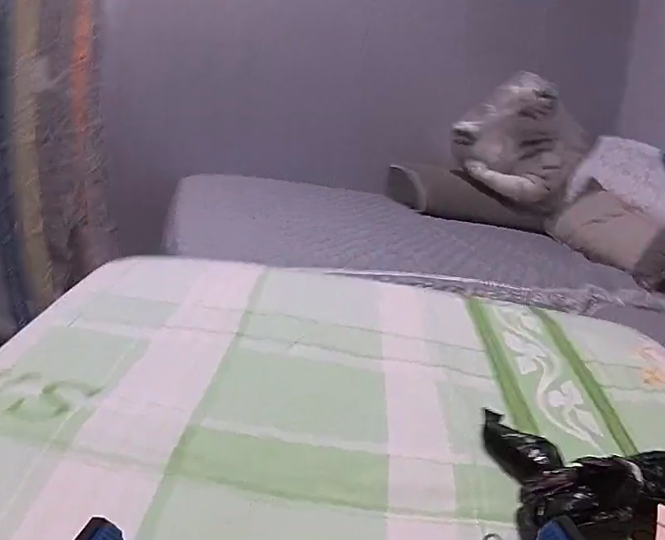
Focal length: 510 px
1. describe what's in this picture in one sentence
A green and white checked cloth covers a surface with crumpled black plastic on its right side, and behind it a quilted grey bed holds a pile of pillow-like items against a plain wall.
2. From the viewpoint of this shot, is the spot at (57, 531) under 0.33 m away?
yep
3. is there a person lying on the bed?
No, nobody's there.
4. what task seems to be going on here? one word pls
Unclear
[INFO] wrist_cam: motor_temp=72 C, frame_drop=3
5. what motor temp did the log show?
The log shows a motor temp of 72 C.
